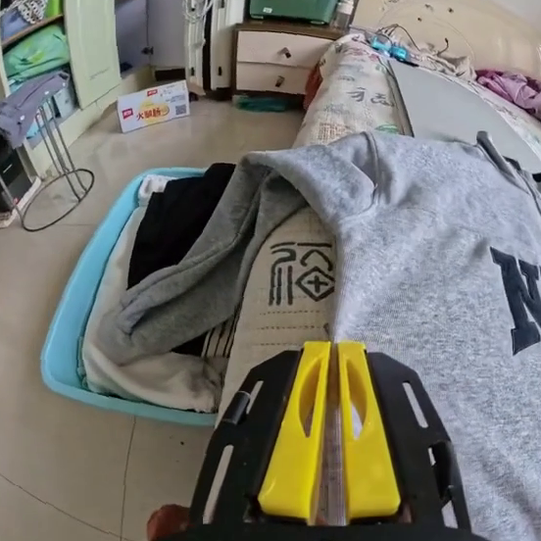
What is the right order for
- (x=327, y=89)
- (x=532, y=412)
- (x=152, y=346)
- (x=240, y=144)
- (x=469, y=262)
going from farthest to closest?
(x=240, y=144) > (x=327, y=89) > (x=152, y=346) > (x=469, y=262) > (x=532, y=412)

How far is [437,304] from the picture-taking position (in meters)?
0.230

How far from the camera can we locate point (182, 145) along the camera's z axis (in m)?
1.476

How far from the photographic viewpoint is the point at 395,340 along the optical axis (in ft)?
0.684

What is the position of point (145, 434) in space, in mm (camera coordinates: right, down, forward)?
(-369, 420, 637)

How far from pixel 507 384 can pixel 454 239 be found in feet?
0.592

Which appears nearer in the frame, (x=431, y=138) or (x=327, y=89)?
(x=431, y=138)

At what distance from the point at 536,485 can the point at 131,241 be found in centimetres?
83.8

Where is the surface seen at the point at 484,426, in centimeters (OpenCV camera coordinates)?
(17.5, 12.3, 15.3)

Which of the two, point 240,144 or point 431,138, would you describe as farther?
point 240,144

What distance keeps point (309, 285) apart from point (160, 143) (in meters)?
1.617

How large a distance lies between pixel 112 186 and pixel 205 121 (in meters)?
0.719

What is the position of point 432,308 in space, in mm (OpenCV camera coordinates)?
(152, 31, 227)

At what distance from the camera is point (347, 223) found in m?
0.283

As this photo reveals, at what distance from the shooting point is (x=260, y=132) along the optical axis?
1546 mm

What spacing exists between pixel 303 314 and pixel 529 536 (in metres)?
0.293

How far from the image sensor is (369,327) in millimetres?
217

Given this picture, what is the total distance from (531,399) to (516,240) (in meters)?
0.243

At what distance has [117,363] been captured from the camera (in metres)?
0.479

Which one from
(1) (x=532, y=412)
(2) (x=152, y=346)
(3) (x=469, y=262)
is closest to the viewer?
(1) (x=532, y=412)

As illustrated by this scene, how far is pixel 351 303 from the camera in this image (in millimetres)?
231

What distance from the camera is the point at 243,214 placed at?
0.395 metres

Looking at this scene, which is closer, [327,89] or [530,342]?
[530,342]
